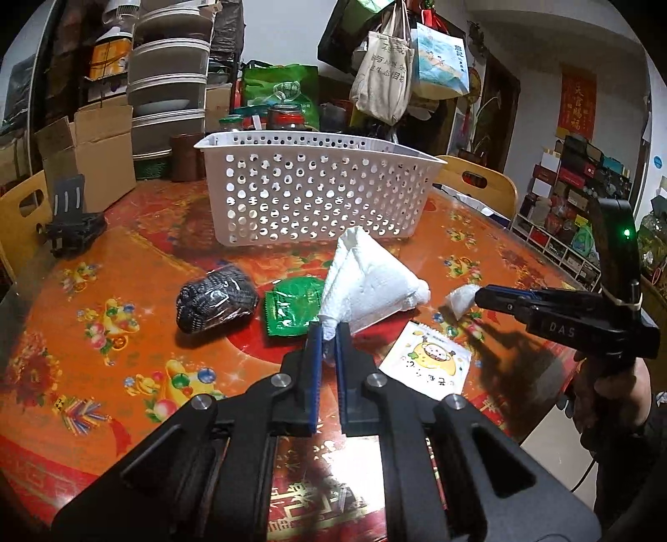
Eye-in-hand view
the spot at pixel <207, 342> distance from viewpoint: 177 mm
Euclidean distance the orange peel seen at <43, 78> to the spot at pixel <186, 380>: not visible
white cloth pixel: <367, 288>
